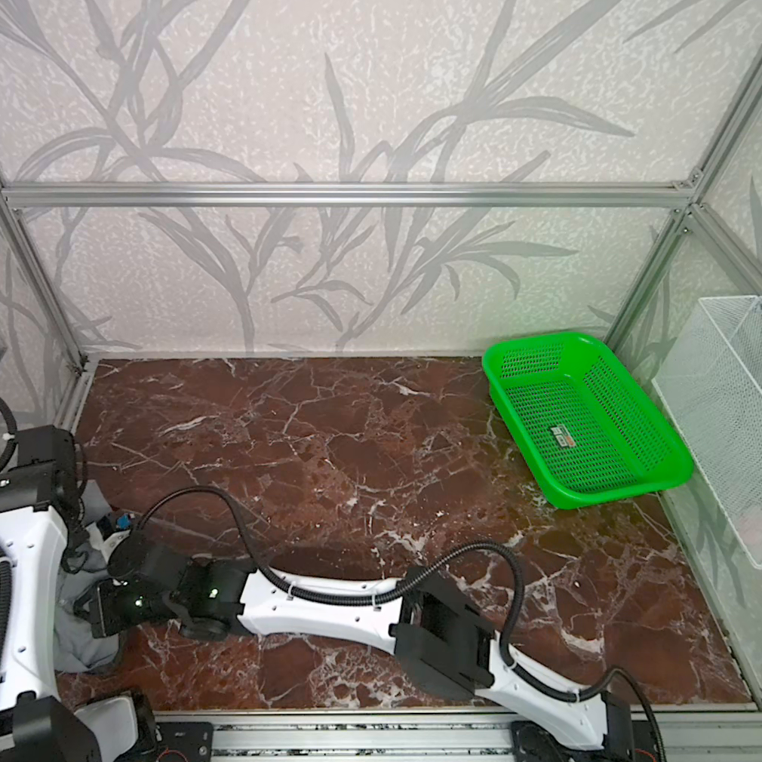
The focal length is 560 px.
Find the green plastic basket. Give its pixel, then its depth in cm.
(580, 428), 111.5 cm
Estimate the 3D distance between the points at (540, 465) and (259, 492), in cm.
49.8
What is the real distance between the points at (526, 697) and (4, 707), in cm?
49.9
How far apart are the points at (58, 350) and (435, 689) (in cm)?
103.9
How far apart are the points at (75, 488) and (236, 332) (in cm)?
70.5
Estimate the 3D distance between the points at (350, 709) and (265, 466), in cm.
44.3
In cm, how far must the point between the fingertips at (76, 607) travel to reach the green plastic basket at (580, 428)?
95.6
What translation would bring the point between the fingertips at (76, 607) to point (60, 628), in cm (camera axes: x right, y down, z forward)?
-1.4, 2.2, -1.6
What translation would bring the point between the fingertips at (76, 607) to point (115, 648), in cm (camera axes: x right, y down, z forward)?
5.2, 5.7, 0.4
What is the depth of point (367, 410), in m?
1.152
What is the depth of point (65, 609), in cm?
74.4
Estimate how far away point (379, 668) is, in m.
0.833
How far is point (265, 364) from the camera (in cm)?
124.0
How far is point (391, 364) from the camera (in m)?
1.243
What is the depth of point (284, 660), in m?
0.840
